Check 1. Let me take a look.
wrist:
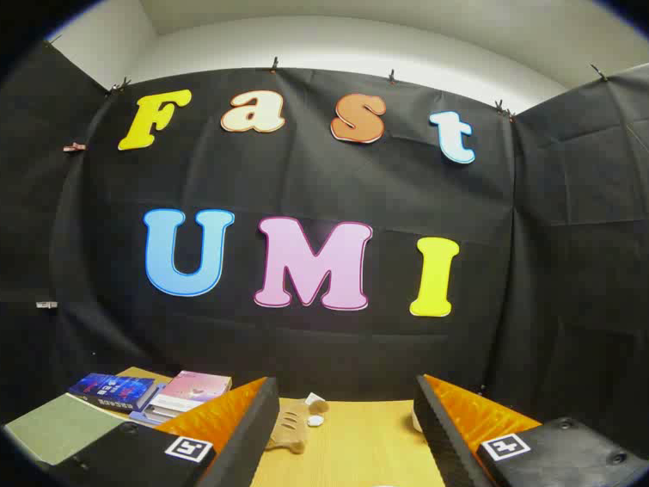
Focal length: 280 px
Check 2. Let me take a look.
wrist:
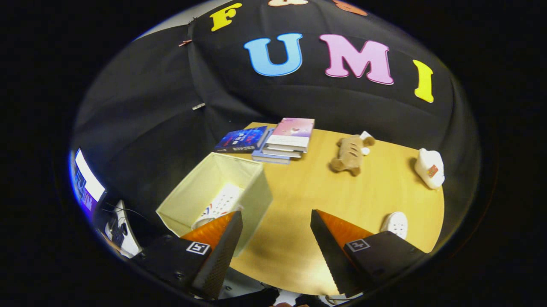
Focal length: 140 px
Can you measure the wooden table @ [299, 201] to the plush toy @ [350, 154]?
0.261m.
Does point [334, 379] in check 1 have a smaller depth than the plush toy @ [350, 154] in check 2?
No.
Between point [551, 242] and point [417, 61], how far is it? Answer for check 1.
1.092m.
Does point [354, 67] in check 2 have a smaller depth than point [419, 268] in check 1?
Yes.
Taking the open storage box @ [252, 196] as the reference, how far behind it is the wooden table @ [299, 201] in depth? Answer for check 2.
0.111m.
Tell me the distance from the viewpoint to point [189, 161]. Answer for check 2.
0.931m.
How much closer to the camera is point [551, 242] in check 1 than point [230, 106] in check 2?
0.205m.
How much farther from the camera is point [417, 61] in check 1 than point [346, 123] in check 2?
0.335m.
